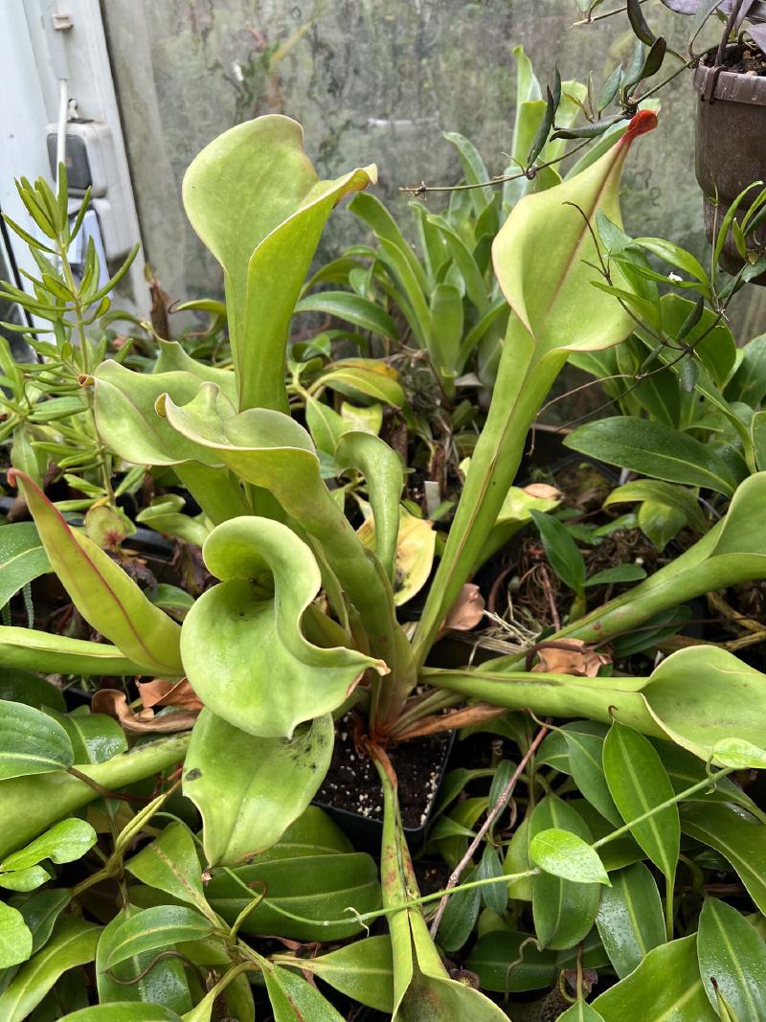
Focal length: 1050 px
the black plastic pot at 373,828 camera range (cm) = 67.1
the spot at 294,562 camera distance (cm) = 48.9
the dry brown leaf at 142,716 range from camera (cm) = 66.7
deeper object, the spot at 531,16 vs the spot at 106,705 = spot at 531,16
